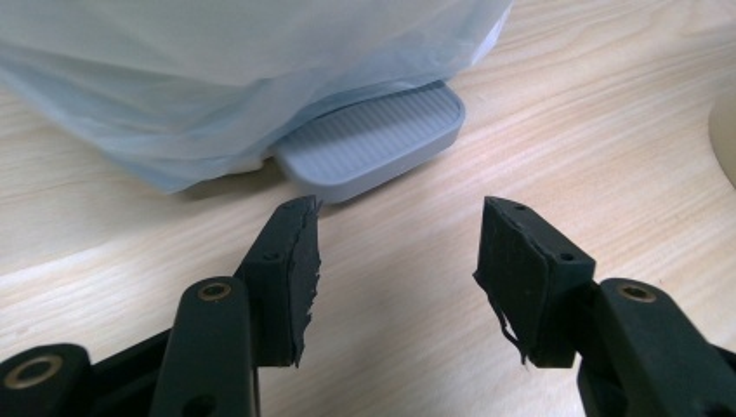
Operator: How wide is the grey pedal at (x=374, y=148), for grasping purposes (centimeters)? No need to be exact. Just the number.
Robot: 3
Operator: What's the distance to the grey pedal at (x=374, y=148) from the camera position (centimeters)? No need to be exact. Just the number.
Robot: 12
